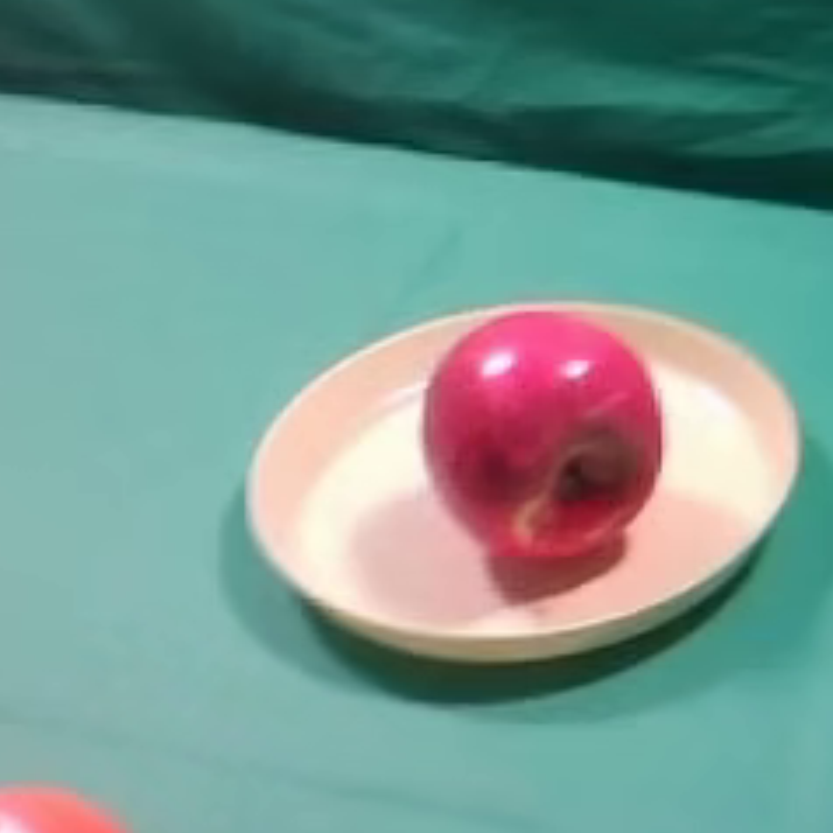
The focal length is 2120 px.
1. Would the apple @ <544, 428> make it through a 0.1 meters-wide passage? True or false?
true
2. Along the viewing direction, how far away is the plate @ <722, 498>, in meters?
approx. 0.659 meters
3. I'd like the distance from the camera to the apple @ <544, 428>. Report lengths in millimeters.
approx. 565 millimeters
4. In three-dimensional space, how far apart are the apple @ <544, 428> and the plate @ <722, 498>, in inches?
approx. 4.2 inches
